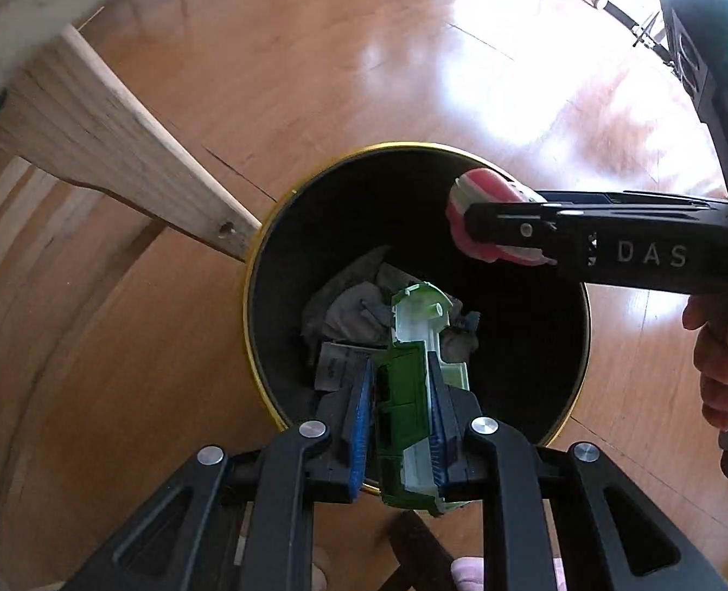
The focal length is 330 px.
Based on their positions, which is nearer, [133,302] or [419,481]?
[419,481]

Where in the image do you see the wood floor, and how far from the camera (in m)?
(338, 66), 0.611 m

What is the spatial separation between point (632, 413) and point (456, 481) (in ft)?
2.193

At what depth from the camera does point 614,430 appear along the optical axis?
17.88 inches

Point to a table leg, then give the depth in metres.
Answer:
(138, 153), 0.119 metres

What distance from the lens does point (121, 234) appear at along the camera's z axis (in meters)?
0.448

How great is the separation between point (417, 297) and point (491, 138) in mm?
626

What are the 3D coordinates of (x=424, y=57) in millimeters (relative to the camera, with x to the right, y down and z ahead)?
(137, -589, 665)

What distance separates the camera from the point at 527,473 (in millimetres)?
60

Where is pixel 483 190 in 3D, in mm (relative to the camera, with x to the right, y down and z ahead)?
(52, -47, 136)

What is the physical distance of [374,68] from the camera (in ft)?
2.043

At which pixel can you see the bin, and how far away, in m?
(262, 310), 0.204 m

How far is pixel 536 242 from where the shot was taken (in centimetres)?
10.7

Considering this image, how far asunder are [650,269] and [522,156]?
2.191 feet

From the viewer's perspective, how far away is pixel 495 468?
0.209 ft

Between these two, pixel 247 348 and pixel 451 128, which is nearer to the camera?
pixel 247 348

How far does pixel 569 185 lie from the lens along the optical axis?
603 mm

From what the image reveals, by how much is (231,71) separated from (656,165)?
1298 mm

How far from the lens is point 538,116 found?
26.12 inches

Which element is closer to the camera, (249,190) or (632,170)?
(249,190)
